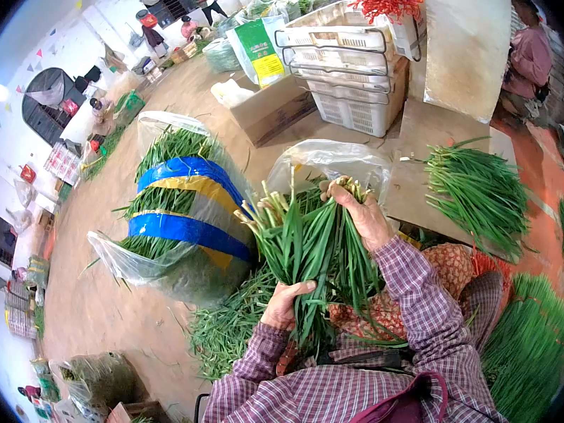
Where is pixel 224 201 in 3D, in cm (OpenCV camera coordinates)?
(-15.9, -2.8, 58.3)

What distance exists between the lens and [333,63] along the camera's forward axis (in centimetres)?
70.2

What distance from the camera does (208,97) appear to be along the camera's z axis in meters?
1.881

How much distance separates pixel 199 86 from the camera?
2154 millimetres

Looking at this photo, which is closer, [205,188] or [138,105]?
[205,188]

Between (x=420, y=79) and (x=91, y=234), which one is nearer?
(x=91, y=234)

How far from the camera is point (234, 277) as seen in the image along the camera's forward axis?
0.706m

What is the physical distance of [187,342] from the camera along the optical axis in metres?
0.845

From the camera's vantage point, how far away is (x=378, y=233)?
0.279m

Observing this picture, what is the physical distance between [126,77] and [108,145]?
8.019 feet

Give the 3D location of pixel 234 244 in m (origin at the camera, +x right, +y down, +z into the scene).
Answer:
(-0.147, 0.101, 0.654)

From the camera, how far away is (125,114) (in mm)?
2531

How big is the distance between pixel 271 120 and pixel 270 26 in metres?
0.619

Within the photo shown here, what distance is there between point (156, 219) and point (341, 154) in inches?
21.62

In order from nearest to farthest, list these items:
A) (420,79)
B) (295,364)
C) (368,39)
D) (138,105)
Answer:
(295,364) → (368,39) → (420,79) → (138,105)

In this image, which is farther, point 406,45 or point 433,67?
point 406,45

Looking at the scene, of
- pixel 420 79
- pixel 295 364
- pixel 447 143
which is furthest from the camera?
pixel 420 79

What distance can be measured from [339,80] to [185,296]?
3.334ft

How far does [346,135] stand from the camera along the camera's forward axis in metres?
1.022

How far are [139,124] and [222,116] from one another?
3.764 feet

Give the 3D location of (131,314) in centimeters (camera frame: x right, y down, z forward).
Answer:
(-96.5, 66.4, 102.9)

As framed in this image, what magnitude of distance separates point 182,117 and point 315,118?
88.0 centimetres

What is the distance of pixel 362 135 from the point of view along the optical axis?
3.352 ft
